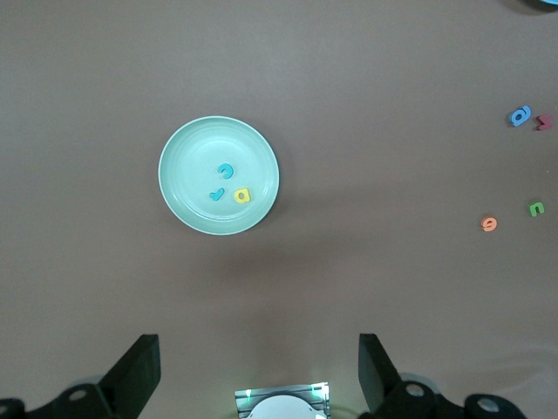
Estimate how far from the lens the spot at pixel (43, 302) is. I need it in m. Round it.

about 0.63 m

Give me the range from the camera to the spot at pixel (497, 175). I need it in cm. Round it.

about 60 cm

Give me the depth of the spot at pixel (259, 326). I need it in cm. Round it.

about 66 cm

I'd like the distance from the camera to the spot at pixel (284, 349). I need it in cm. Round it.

about 68 cm

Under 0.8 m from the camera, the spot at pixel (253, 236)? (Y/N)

Y

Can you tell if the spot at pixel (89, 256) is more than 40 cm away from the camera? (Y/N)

Y

